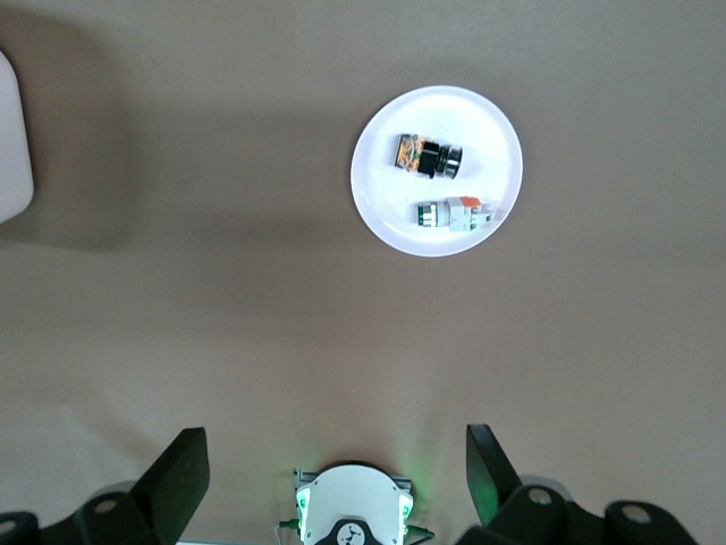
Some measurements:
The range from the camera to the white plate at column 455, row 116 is 0.454 m.
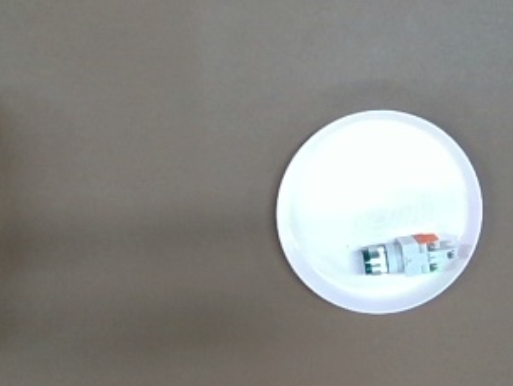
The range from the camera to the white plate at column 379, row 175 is 0.595 m.
